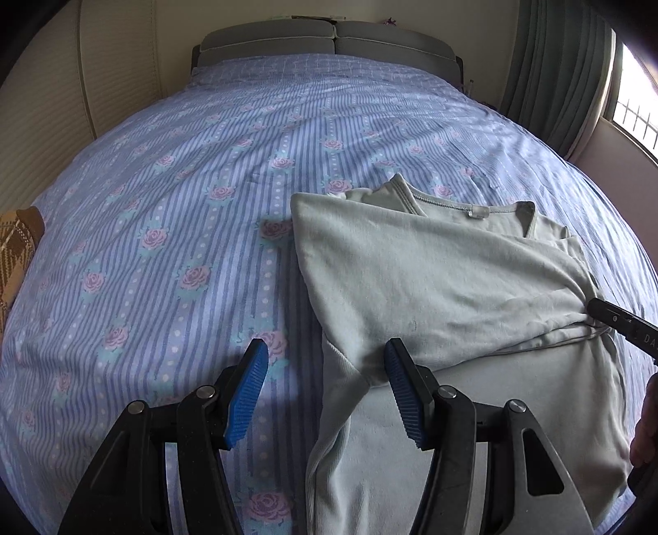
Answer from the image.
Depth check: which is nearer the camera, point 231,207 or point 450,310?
Point 450,310

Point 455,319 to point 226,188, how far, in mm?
206 mm

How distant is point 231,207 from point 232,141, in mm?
133 mm

